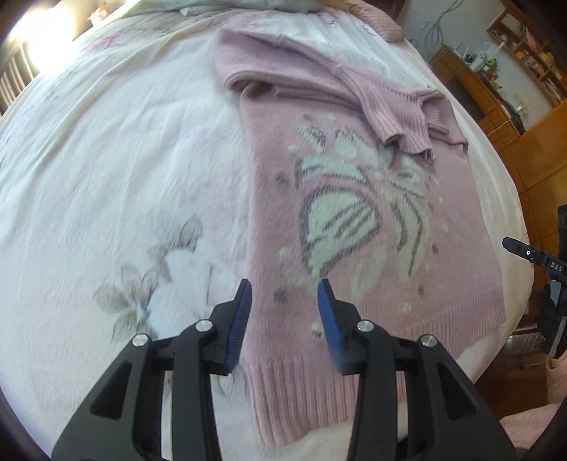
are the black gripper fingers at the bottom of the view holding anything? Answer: No, they're open and empty above the bed.
Given the pink sweater seen at (353, 249) and the ribbed hem seen at (311, 383), return the one closer to the camera. Answer: the ribbed hem
Using depth, how far is point (283, 212) from the white floral bedspread seen at (106, 177)? Answer: 17.2 cm
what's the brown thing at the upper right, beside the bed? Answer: wooden furniture
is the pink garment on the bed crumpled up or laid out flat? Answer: laid flat, partly folded
